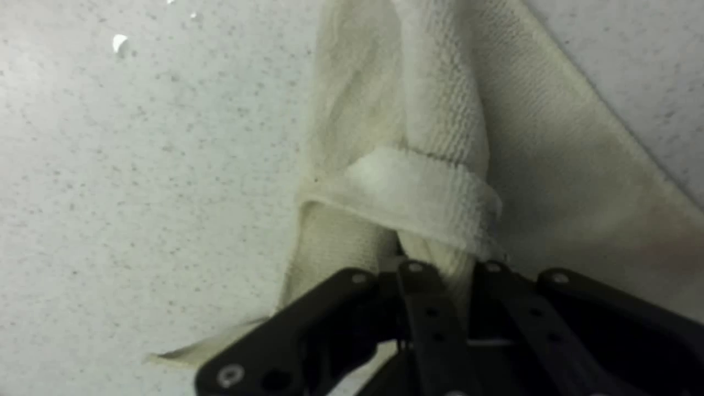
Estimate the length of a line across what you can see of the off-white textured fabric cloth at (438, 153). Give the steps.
Physical size ≈ 13.5 cm
Opposite edges: (308, 149), (651, 161)
Apparent size = sqrt((651 - 308)^2 + (161 - 149)^2) = 343 px
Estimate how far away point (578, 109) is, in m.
0.152
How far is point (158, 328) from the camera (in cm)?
21.3
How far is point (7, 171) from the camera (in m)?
0.193
